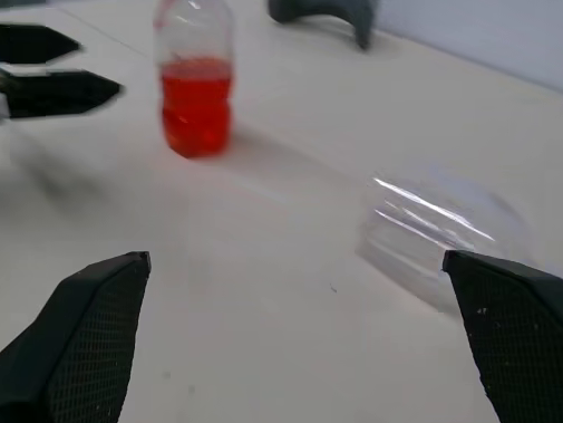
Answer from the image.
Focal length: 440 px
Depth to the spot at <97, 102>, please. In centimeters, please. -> 30.1 cm
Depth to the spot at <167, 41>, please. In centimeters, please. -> 32.1 cm
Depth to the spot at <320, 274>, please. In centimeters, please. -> 29.8 cm
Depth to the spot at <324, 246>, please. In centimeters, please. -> 31.8 cm
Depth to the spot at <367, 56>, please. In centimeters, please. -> 65.5 cm
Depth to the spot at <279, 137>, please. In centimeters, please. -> 43.6 cm
